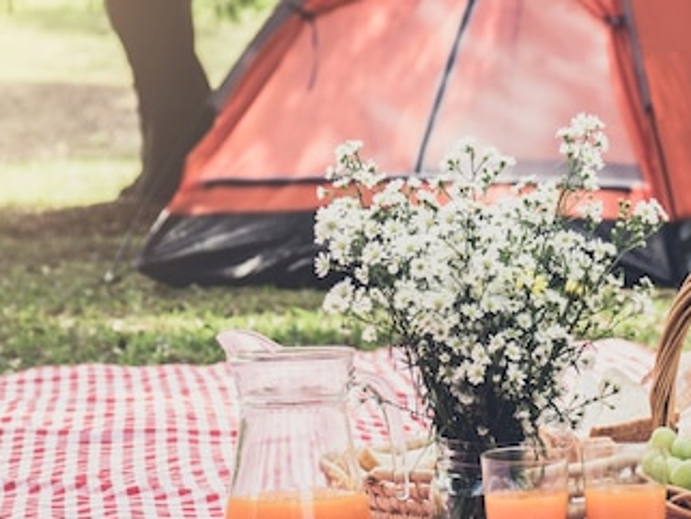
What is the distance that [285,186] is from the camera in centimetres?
824

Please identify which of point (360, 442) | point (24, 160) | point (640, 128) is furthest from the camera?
point (24, 160)

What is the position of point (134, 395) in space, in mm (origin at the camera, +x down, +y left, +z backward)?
(402, 624, -5536)

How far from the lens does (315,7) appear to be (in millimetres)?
8636

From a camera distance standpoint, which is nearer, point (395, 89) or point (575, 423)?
point (575, 423)

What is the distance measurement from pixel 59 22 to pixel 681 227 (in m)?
23.4

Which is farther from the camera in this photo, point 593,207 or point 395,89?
point 395,89

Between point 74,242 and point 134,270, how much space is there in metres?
2.34

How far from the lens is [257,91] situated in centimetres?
860

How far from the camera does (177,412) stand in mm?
5189

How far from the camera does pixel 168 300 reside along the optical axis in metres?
8.05

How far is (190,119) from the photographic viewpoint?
12391mm

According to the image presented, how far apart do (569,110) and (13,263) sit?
3388mm

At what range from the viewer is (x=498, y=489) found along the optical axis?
282 cm

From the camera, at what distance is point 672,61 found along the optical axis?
8.08 meters

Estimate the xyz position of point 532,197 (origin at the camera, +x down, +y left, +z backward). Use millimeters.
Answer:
(-102, -307, -3030)

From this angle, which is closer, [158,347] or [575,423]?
[575,423]

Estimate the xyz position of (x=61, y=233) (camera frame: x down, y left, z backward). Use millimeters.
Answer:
(-160, 1748, -11508)

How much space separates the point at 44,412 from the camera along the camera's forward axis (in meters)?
5.24

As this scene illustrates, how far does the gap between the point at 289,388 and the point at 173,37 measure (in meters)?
9.44

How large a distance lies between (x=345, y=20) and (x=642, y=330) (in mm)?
2464

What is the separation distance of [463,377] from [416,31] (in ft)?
18.0

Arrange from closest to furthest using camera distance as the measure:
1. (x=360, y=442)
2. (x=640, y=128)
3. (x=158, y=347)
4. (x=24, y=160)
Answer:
1. (x=360, y=442)
2. (x=158, y=347)
3. (x=640, y=128)
4. (x=24, y=160)
